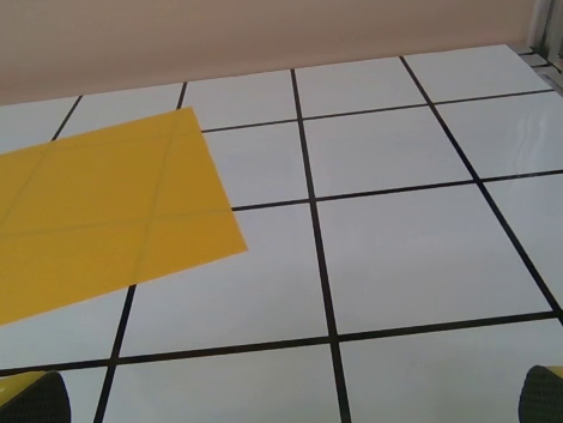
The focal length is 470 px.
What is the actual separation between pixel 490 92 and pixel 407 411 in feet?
0.906

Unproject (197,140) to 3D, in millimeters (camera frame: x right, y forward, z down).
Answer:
(-64, 358, -53)

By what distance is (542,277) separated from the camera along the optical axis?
8.78 inches

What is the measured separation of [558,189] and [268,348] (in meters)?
0.191

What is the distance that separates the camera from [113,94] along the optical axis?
44.2 centimetres

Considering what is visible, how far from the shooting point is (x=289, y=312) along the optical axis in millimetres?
225

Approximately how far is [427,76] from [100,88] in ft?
1.006

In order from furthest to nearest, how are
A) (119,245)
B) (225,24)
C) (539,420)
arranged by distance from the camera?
1. (225,24)
2. (119,245)
3. (539,420)

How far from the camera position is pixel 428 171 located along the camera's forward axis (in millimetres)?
298

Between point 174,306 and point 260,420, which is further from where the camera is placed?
point 174,306

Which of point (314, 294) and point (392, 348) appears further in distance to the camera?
point (314, 294)

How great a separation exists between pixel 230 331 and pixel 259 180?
4.69 inches

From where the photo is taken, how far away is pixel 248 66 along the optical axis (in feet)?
1.499

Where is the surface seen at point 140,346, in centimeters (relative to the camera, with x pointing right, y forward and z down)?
(-6.5, 21.8, 6.3)

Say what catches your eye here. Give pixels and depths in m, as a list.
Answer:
- sheet [71, 222]: 0.297 m

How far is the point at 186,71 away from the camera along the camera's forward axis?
45.7cm

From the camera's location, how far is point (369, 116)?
1.178 ft

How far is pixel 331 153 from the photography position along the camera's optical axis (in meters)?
0.326
